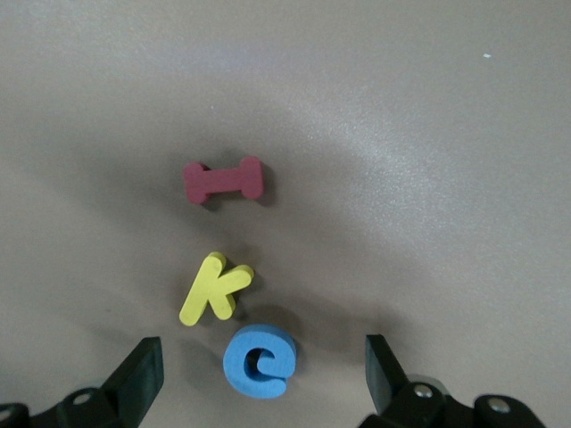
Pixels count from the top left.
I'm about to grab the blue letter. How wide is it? Maybe 2.9 cm.
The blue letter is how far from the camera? Its depth is about 14.4 cm.
